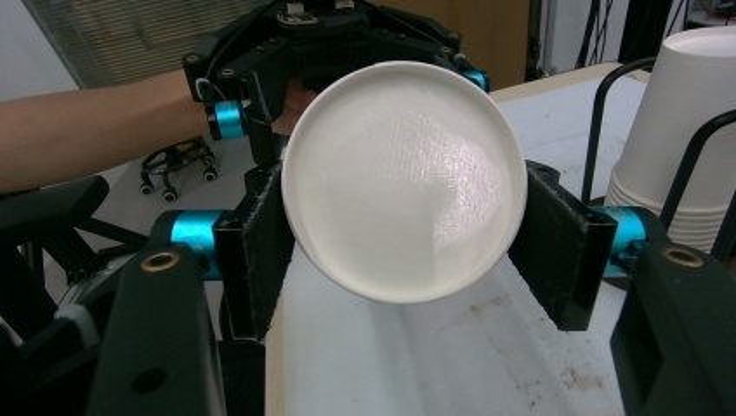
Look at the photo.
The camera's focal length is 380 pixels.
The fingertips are 0.157 m off the table.
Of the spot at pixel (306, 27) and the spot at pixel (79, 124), the spot at pixel (306, 27) is higher.
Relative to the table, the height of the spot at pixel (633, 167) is 0.076 m.
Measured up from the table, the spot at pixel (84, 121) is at 0.154 m.
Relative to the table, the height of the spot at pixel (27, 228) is 0.052 m.
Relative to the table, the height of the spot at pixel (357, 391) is 0.000 m.
